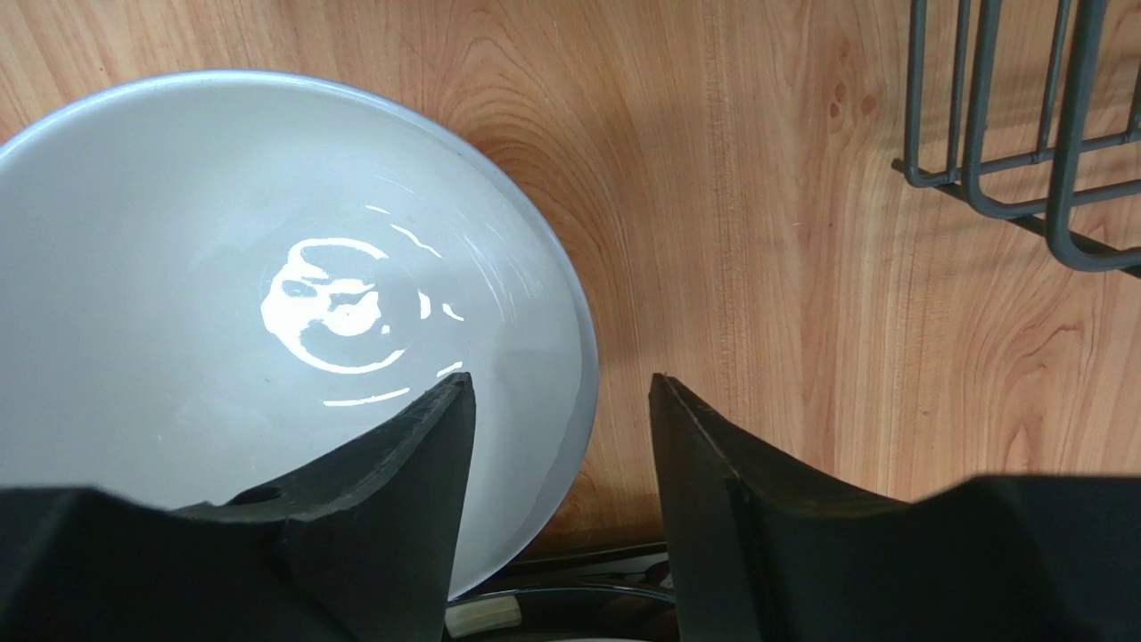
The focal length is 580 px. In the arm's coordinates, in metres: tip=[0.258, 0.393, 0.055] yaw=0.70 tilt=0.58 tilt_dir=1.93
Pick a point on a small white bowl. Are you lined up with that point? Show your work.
Small white bowl: pixel (241, 334)
Spot straight below the gripper: (560, 385)
Offset right in the image ≈ -0.082 m
Offset up in the image ≈ 0.011 m
Image right, in the arm's axes = (cos(yaw), sin(yaw)) = (cos(0.70), sin(0.70)) = (0.765, 0.644)
Image up, in the arm's axes = (-sin(yaw), cos(yaw)) = (-0.644, 0.765)
Move = offset right * image right + offset up * image up = -0.082 * (0.765, 0.644) + 0.011 * (-0.644, 0.765) = (-0.070, -0.044) m
Goal = tip + move = (0.258, 0.393) + (-0.070, -0.044) = (0.188, 0.349) m
Distance to move = sqrt((-0.070)^2 + (-0.044)^2) = 0.083 m
Lined up (within 0.02 m)? 0.083 >= 0.02, so no
